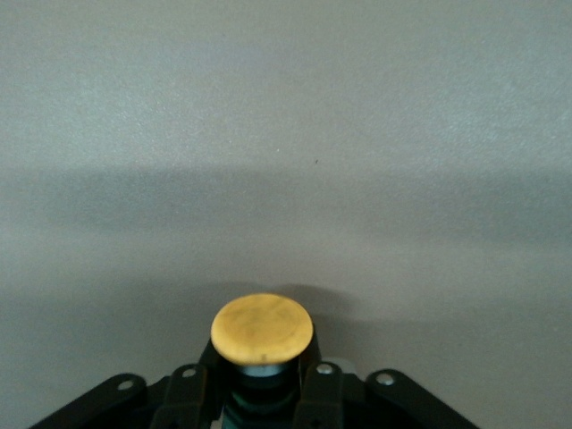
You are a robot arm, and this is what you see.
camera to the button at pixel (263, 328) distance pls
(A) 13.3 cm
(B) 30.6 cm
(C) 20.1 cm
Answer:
A
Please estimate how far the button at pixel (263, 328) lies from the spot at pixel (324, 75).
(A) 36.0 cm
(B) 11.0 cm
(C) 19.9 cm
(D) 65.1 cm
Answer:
B
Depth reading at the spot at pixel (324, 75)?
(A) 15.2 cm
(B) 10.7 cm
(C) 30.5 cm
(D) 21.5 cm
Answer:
A
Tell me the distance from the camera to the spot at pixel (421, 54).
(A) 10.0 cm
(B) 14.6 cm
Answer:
B
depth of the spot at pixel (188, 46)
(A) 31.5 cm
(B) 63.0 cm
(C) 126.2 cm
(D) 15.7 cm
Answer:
D
